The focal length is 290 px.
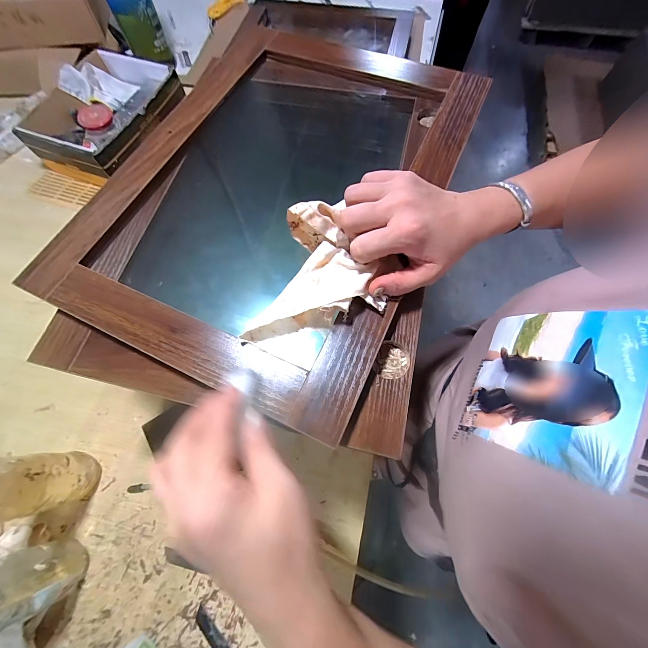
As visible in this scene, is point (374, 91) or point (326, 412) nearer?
point (326, 412)

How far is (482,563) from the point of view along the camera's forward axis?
19.5cm

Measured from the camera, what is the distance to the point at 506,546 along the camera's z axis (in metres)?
0.18

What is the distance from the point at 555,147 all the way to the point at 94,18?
2.47 m

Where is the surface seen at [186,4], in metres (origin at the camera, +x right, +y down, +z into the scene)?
(-0.521, -1.213, 1.114)

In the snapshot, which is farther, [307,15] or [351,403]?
[307,15]

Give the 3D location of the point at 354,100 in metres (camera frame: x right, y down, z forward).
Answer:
(0.042, -0.302, 0.396)

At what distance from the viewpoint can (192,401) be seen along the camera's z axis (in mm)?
252

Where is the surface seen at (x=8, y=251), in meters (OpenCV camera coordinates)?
(-0.702, -0.162, 0.652)

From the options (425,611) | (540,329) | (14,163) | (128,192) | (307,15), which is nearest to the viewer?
(540,329)

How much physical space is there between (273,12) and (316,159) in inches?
33.95

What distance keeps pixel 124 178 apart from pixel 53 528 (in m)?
0.51

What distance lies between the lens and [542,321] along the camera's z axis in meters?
0.23

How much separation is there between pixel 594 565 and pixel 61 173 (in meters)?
1.07

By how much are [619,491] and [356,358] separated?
16.6 centimetres

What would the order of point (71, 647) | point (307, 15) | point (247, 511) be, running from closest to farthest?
point (247, 511)
point (71, 647)
point (307, 15)

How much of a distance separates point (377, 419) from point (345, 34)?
1.18 meters

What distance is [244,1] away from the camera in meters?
1.10

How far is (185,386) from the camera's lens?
0.26m

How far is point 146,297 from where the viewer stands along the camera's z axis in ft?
0.91

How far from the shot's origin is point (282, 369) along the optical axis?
9.70 inches

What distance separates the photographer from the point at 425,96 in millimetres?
376

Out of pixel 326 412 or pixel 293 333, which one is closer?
pixel 326 412
